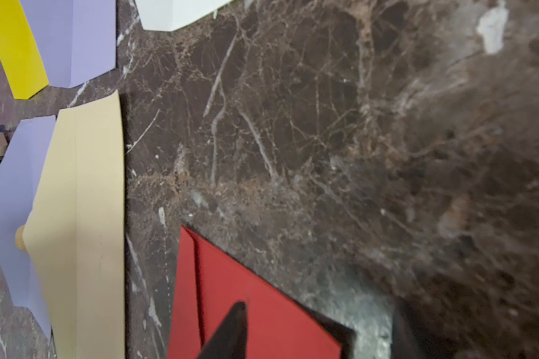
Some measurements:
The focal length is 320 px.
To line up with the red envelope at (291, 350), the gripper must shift left.
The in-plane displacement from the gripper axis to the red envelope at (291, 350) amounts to 0.011 m to the left and 0.037 m down.
